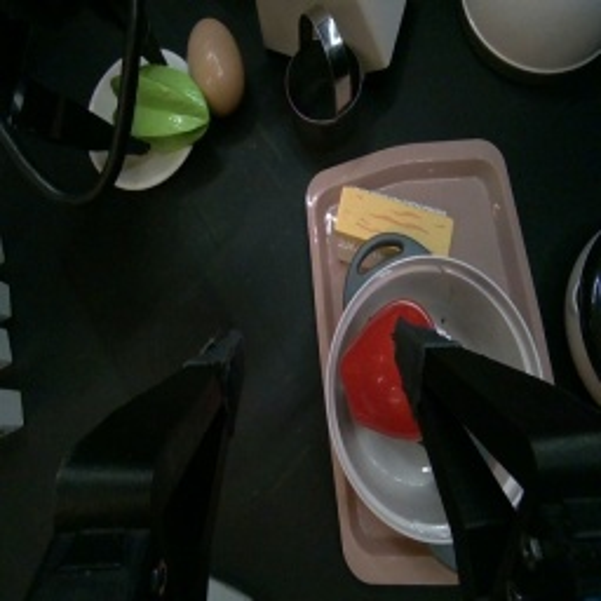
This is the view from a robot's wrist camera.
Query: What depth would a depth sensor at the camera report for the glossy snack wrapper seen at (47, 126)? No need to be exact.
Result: I don't see a glossy snack wrapper.
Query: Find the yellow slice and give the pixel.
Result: (388, 224)
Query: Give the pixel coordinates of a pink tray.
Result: (468, 179)
